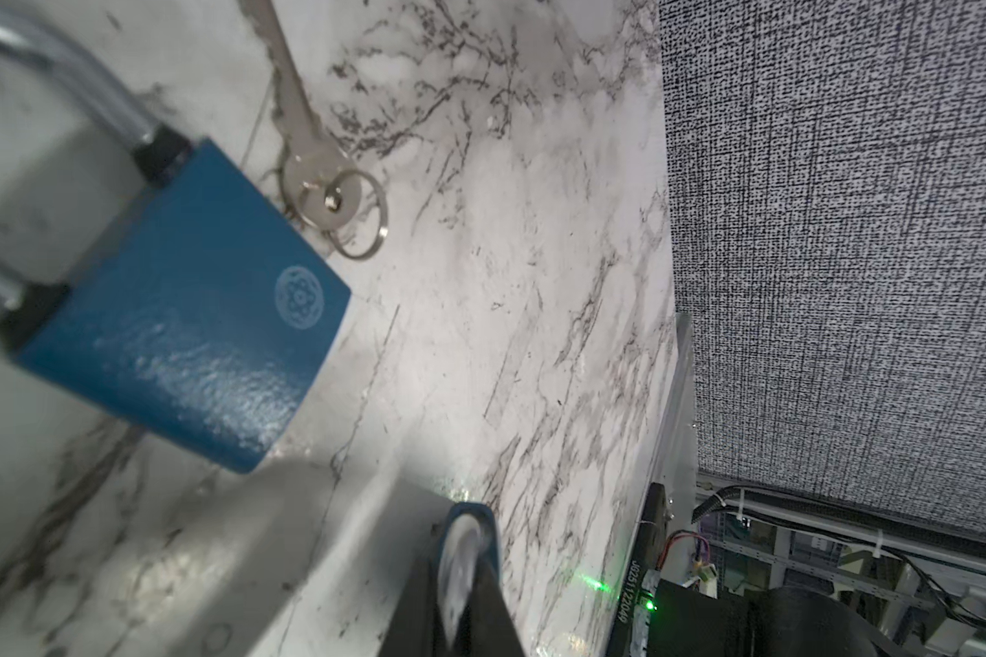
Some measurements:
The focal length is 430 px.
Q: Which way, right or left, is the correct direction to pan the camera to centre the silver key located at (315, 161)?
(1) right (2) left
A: (2) left
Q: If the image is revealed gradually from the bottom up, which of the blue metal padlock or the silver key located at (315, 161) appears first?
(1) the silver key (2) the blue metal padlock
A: (2) the blue metal padlock
